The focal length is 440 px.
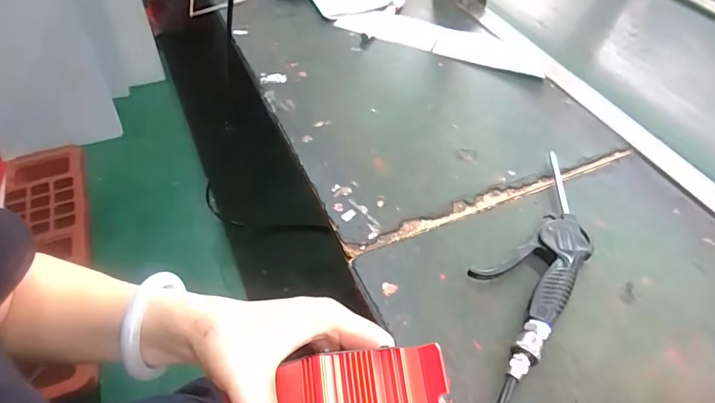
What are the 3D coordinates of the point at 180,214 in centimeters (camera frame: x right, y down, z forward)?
(-55.8, 4.2, 137.9)

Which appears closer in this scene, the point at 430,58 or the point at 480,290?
the point at 480,290

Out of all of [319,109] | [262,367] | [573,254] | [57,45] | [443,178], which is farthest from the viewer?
[57,45]

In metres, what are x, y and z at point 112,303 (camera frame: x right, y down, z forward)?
(-0.174, 0.072, 0.311)

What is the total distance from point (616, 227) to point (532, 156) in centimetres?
11.9

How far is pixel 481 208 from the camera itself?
1.588 feet

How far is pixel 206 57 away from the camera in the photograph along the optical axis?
147.1 cm

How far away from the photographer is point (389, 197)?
1.587ft

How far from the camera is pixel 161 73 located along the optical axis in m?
1.54

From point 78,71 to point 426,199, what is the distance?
1.24 m

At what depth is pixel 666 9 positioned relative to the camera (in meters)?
0.81

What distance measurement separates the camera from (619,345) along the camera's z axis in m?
0.39

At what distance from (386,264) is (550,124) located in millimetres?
303

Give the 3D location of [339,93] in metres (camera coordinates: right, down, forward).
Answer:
(-0.024, -0.145, 0.587)

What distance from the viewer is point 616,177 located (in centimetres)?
51.7

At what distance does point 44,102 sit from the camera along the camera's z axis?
1.23m

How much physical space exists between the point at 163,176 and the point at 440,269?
1184 millimetres

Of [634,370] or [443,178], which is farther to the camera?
[443,178]

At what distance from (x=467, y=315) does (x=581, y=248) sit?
0.449ft

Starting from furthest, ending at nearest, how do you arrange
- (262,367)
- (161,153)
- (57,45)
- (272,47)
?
(161,153) → (57,45) → (272,47) → (262,367)

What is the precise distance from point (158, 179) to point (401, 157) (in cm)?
107.9

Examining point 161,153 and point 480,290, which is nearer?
point 480,290

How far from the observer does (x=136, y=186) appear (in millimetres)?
1364
